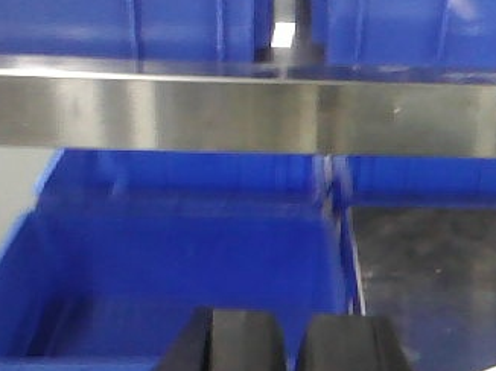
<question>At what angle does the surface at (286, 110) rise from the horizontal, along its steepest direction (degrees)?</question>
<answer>88</answer>
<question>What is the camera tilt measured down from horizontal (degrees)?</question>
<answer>28</answer>
